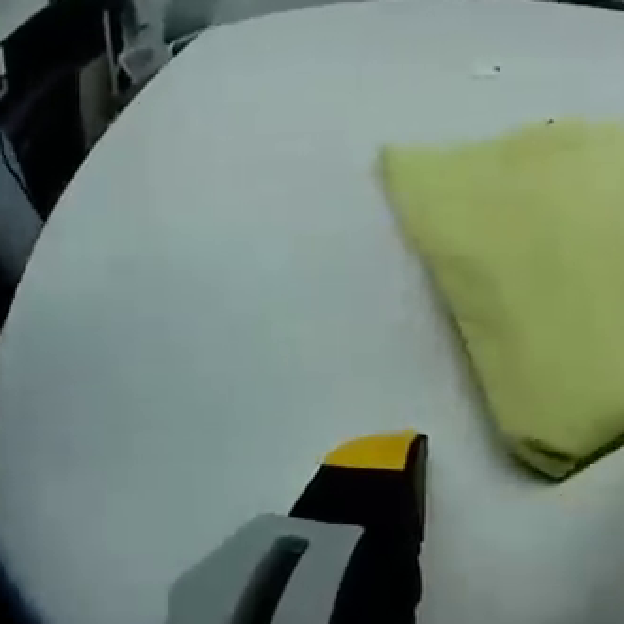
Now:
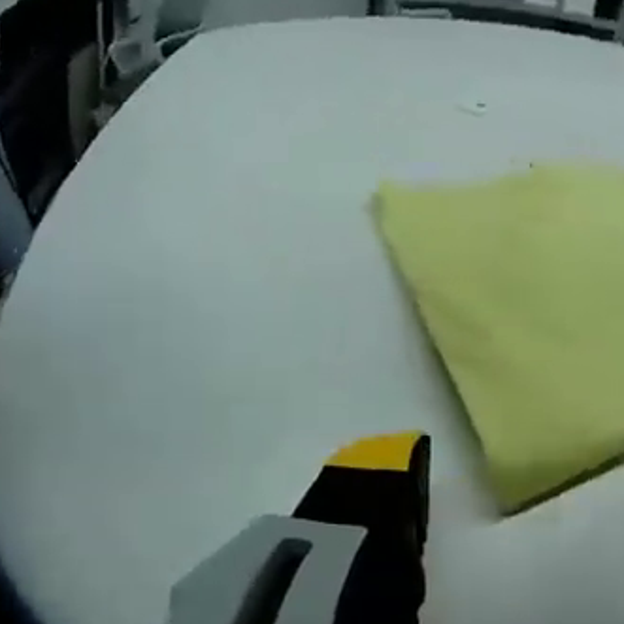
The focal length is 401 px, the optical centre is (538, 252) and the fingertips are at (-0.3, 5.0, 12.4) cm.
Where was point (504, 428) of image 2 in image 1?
[521, 394]
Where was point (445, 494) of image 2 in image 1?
[454, 470]
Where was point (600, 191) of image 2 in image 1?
[621, 145]
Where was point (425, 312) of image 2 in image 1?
[437, 274]
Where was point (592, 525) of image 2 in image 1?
[607, 503]
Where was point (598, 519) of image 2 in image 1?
[612, 497]
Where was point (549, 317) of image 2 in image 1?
[570, 274]
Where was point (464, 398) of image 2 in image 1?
[478, 367]
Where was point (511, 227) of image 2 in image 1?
[526, 184]
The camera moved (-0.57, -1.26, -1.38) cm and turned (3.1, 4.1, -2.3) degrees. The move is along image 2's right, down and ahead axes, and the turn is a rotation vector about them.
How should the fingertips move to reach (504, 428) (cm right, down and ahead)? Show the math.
In image 1: (521, 394)
Lens distortion: too large to triangulate
Estimated depth ≈ 15.9 cm
Right of the camera ≈ -1.5 cm
Down from the camera ≈ 7.5 cm
From the fingertips = (right, down, depth) - fingertips = (-1.5, 7.5, 15.9) - (-0.3, 5.0, 12.4) = (-1.2, 2.5, 3.5) cm
Between the fingers? no
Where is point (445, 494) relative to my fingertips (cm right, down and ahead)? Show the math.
In image 1: (454, 470)
Lens distortion: too large to triangulate
Estimated depth ≈ 13.4 cm
Right of the camera ≈ -3.6 cm
Down from the camera ≈ 9.6 cm
From the fingertips = (right, down, depth) - fingertips = (-3.6, 9.6, 13.4) - (-0.3, 5.0, 12.4) = (-3.3, 4.6, 1.0) cm
Between the fingers? no
